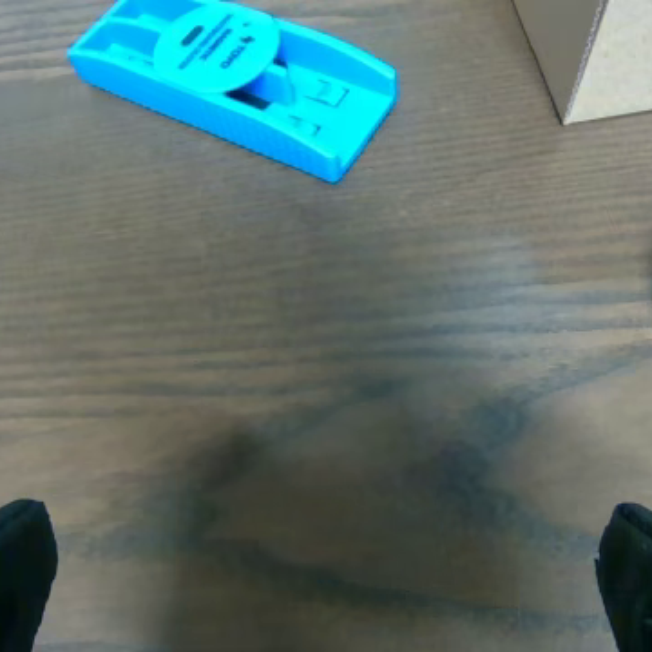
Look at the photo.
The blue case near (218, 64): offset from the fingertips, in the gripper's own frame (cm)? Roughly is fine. left 4 cm, up 6 cm, forward 19 cm
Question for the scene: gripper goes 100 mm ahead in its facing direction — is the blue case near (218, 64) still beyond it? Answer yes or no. yes
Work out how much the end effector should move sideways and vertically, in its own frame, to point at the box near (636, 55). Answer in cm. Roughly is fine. right 12 cm, up 7 cm
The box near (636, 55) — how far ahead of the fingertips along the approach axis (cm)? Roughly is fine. 16 cm
